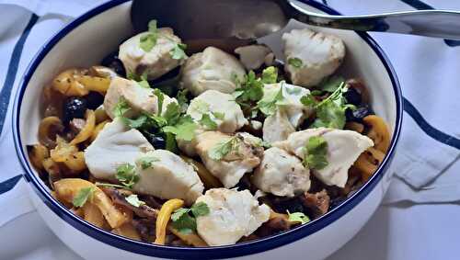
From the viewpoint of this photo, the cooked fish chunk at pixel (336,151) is 74.6 cm away.
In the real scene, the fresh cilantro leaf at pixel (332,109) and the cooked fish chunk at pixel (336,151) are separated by 4.7 cm, point to point.
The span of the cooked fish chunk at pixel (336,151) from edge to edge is 3.5 cm.
